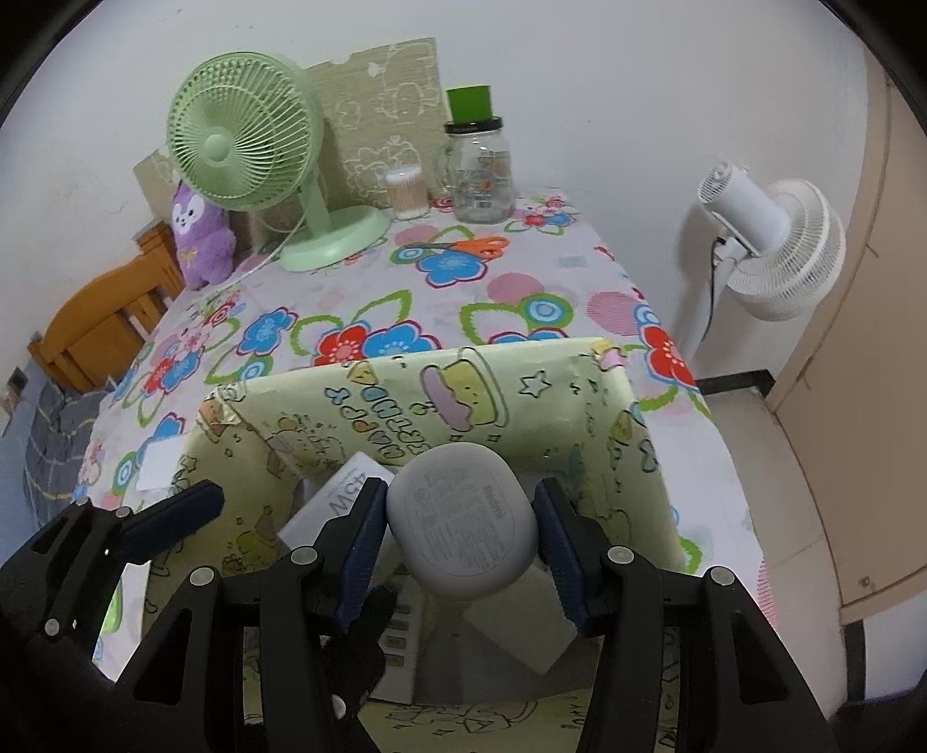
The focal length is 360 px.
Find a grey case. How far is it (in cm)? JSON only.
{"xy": [462, 519], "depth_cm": 10.4}
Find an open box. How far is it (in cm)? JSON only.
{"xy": [631, 463], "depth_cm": 10.9}
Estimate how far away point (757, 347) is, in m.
0.876
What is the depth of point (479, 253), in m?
0.383
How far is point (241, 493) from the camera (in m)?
0.160
